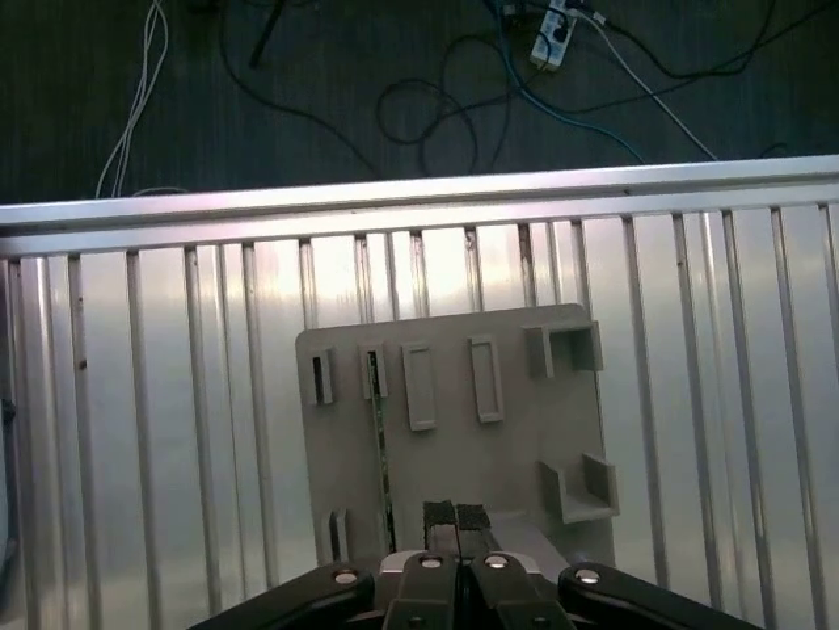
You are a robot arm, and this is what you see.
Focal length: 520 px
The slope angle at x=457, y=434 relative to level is 1°.
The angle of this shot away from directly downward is 6°.
